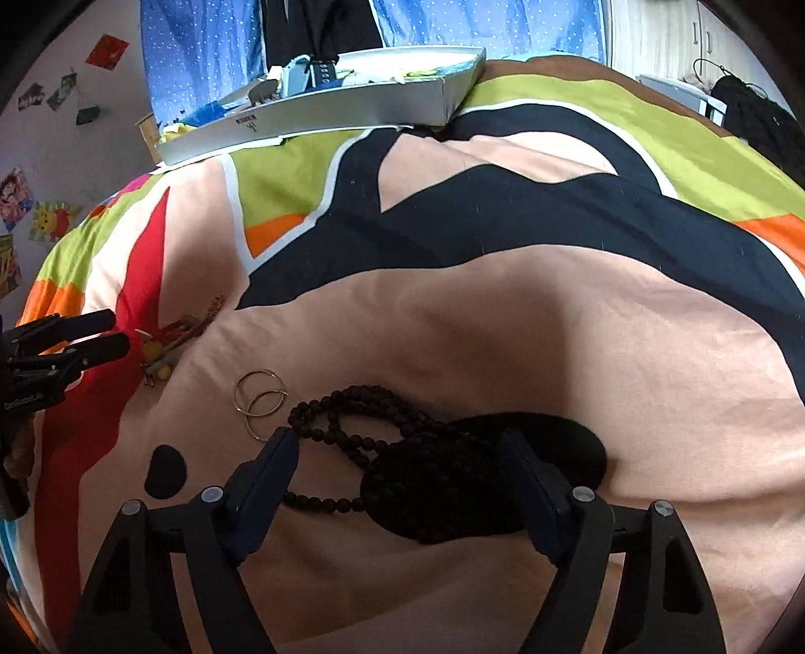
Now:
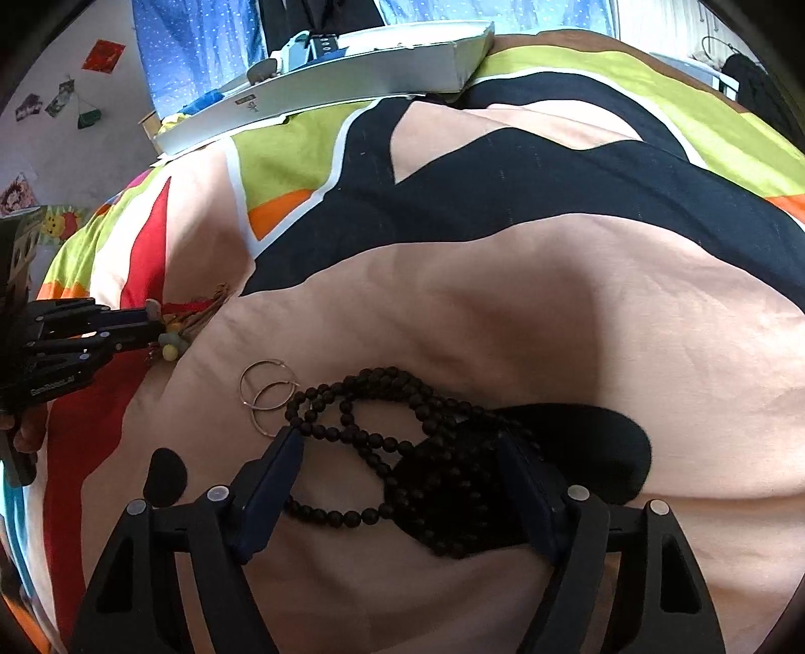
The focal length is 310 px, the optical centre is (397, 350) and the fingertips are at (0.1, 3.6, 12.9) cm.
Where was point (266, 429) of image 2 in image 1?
[258, 434]
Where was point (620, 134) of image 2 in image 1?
[592, 167]
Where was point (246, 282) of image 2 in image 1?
[241, 297]
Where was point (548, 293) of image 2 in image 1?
[512, 316]
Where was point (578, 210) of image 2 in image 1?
[545, 241]
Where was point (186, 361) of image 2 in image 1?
[184, 366]
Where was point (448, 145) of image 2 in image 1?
[429, 178]
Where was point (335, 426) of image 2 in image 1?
[320, 428]
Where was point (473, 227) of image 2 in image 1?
[449, 255]
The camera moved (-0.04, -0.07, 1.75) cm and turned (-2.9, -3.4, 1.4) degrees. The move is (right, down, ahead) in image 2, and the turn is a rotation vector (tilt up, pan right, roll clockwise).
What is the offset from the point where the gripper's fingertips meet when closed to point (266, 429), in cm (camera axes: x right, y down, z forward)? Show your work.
Match in image 1: (258, 434)
Lens distortion: too large to triangulate
Depth by eye: about 13.3 cm
Right of the camera: about -6.1 cm
Down from the camera: about 3.7 cm
Offset = (right, down, depth) - fingertips = (-6.1, 3.7, 13.3) - (0.1, 3.6, 12.9) = (-6.2, 0.1, 0.4) cm
Between the fingers? no
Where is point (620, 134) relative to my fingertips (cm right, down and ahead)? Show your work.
Match in image 1: (592, 167)
Lens distortion: too large to triangulate
Depth by eye: about 11.2 cm
Right of the camera: about 13.2 cm
Down from the camera: about -12.8 cm
Offset = (right, down, depth) - fingertips = (13.2, -12.8, 11.2) - (0.1, 3.6, 12.9) = (13.1, -16.4, -1.7) cm
Between the fingers? no
